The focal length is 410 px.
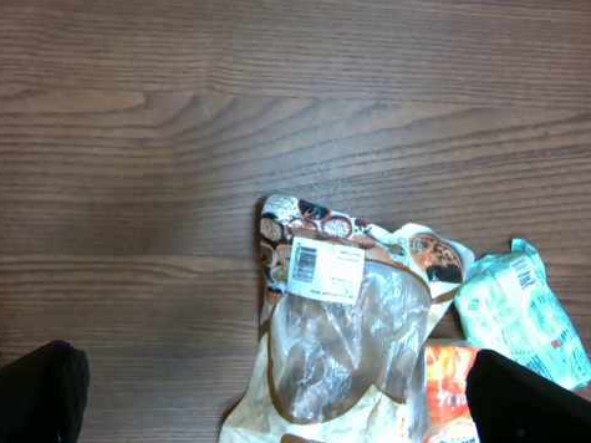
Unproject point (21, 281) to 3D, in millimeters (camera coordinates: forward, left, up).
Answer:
(286, 203, -45)

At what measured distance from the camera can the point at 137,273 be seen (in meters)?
0.299

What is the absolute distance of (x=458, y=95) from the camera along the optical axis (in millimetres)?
331

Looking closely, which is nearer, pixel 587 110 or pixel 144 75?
pixel 144 75

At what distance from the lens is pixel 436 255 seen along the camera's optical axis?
0.281 m

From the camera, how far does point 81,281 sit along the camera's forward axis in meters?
0.293

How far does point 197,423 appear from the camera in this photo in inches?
12.19

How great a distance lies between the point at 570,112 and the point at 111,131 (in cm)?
37.0

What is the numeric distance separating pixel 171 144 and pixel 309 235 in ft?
0.410

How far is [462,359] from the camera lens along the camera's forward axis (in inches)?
11.36

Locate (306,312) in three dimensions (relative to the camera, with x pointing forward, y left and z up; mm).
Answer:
(282, -7, -64)

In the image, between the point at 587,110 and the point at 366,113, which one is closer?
the point at 366,113

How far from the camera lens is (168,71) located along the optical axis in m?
0.297

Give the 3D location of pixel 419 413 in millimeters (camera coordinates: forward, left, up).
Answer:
(275, -84, -130)

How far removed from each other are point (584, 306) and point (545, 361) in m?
0.075

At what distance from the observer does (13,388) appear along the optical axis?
6.9 centimetres

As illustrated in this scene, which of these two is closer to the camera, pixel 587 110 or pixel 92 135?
pixel 92 135

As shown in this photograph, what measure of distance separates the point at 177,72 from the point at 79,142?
0.292 ft

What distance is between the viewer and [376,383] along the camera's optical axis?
277 mm

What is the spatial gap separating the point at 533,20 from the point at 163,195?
329mm

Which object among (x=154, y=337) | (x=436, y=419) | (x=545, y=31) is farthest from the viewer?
(x=545, y=31)

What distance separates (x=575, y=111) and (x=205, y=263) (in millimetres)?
328

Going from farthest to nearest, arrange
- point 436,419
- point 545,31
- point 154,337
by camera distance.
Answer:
point 545,31 → point 154,337 → point 436,419
